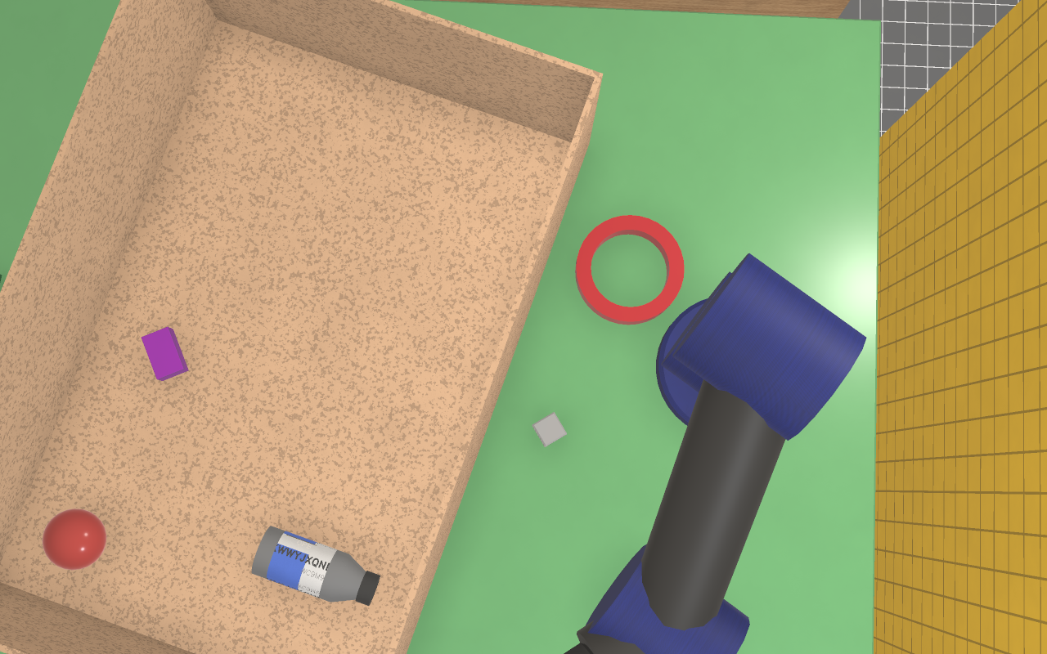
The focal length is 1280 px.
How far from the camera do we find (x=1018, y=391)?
1216mm

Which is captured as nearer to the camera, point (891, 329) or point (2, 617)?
point (2, 617)

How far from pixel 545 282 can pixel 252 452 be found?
12.95 inches

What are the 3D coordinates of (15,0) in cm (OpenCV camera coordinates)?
(-51.5, -33.1, 129.7)

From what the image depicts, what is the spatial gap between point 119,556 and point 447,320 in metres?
0.387

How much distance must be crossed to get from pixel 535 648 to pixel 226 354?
1.352 feet

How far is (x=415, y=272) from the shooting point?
49.62 inches

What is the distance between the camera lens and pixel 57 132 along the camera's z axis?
1280 millimetres

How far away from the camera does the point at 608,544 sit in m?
1.231

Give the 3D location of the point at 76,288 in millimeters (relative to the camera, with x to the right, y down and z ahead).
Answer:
(-410, -36, 1175)

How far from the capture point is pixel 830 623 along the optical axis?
1.222 m

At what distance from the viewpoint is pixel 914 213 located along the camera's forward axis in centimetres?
157.7

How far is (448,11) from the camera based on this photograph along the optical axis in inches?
51.04

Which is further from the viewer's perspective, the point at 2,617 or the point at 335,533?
the point at 335,533

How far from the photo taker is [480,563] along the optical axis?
1229 mm

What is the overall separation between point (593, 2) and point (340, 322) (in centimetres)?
53.1

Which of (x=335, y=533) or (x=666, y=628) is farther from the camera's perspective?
(x=335, y=533)
